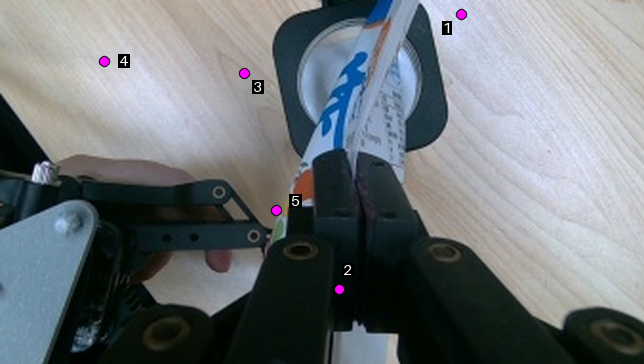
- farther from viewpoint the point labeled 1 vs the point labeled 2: the point labeled 1
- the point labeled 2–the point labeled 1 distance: 23.9cm
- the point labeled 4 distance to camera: 27.9cm
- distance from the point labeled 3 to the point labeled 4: 9.9cm
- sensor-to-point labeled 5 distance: 27.6cm
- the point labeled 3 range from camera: 27.3cm
